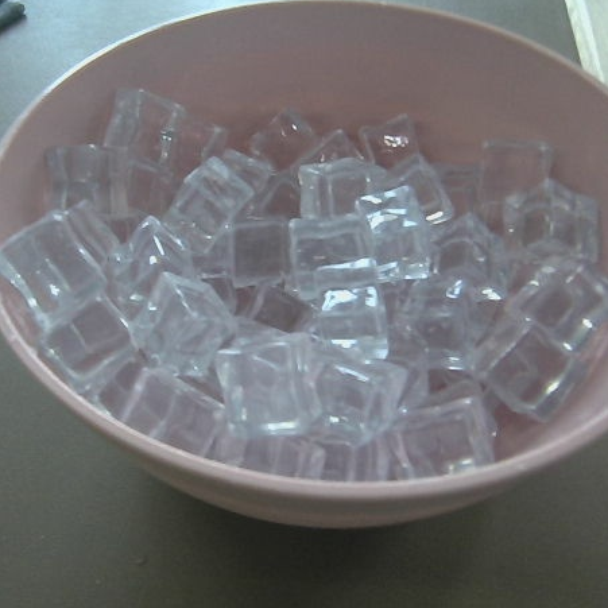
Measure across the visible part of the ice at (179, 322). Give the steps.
Real span ≈ 2.6 cm
Edge pixels: (147, 303), (219, 346)
Span in the image = √((219 - 147)² + (346 - 303)²) = 84 px
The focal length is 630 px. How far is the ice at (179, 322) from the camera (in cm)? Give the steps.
Depth = focal length × real span / span in the image = 630 × 2.6 / 84 = 19.5 cm
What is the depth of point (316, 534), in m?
0.213
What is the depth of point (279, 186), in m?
0.236
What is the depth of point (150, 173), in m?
0.231
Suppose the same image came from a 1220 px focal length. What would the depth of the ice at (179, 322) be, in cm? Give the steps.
Depth = focal length × real span / span in the image = 1220 × 2.6 / 84 = 37.8 cm
